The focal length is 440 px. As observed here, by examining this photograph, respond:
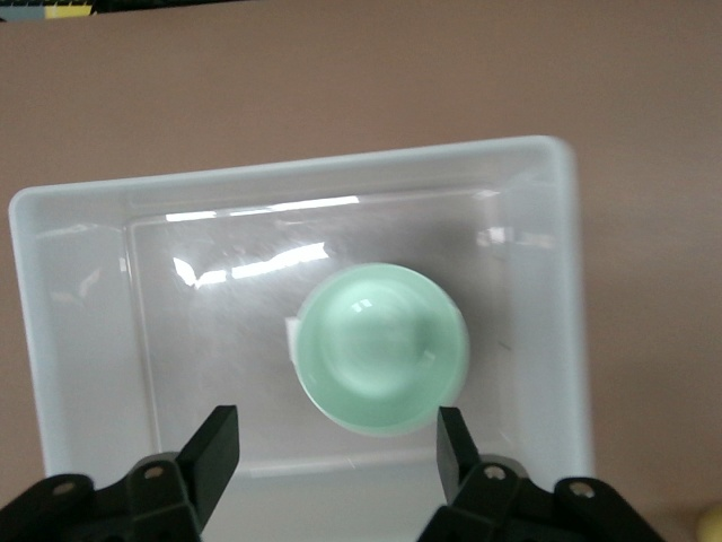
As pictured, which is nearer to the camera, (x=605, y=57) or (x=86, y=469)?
(x=86, y=469)

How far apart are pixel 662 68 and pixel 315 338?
0.345 m

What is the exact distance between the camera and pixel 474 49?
341mm

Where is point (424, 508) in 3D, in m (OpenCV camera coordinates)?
(0.050, 0.194, 0.363)

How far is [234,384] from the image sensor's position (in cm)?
36.0

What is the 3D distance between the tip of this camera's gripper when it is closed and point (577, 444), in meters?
0.174

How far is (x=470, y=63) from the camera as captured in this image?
34.1 centimetres

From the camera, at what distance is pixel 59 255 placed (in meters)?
0.285

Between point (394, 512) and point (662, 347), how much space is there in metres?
0.258

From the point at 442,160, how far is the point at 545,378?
161mm

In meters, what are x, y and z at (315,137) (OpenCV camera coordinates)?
(-0.039, -0.110, 0.347)

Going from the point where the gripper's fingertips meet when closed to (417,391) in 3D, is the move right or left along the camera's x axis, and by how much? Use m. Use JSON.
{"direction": "right", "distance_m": 0.051}

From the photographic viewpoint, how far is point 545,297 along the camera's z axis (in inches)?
11.10

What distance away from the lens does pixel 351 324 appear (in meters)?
0.356

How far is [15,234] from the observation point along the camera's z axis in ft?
0.841

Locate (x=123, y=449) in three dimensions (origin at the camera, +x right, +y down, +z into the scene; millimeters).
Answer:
(-187, 135, 336)

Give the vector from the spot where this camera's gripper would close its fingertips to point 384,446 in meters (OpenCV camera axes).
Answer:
(0.026, 0.079, 0.197)

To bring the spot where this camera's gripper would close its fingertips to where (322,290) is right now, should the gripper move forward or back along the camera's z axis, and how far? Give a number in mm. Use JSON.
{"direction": "forward", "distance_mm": 176}

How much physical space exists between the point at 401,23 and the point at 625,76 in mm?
181

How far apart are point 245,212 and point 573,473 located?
295 mm

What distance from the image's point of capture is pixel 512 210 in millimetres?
333

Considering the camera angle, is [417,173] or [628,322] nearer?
[417,173]

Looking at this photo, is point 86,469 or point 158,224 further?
point 158,224

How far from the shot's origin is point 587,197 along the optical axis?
0.346m

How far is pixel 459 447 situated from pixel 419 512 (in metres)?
0.281
